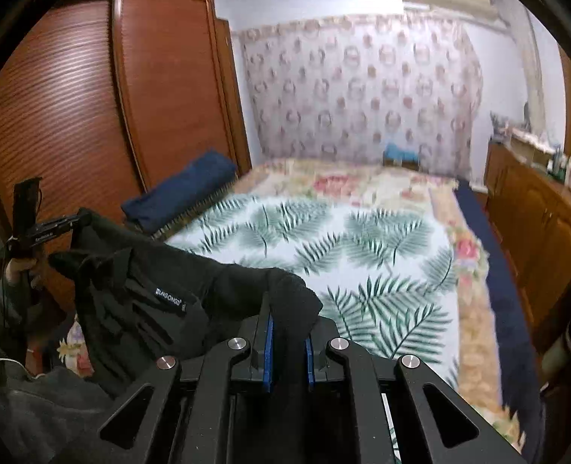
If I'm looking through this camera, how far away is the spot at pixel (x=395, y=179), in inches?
The camera is 50.6 inches from the spot at pixel (x=395, y=179).

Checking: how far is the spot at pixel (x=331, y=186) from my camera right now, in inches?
Roughly 49.5 inches.

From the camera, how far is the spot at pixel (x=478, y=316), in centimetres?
Looks like 45.8 centimetres.

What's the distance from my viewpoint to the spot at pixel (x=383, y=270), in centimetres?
35.1 centimetres from the camera.

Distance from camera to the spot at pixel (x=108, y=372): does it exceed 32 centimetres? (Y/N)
N

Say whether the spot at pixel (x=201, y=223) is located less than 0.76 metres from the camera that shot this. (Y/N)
Y

